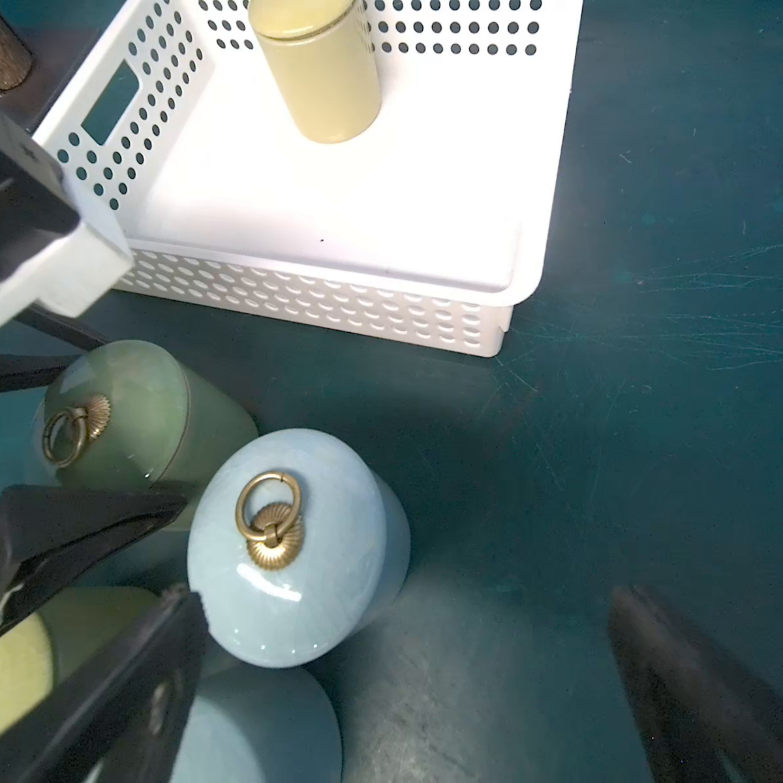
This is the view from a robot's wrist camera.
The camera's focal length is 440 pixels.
fingertips to the basket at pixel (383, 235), full move in tool frame pls -> Go 0.014 m left, 0.027 m up and 0.275 m forward.
Please estimate how far the green canister at pixel (135, 425) lies ahead of the gripper tips along its pointing axis. -> Roughly 0.106 m.
For the next grasp on the green canister at pixel (135, 425), shift left or shift right? -> left
